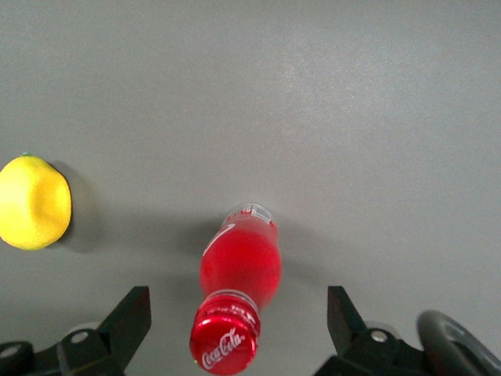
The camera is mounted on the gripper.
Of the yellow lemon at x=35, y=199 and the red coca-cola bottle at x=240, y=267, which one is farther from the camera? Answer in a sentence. My answer is the yellow lemon.
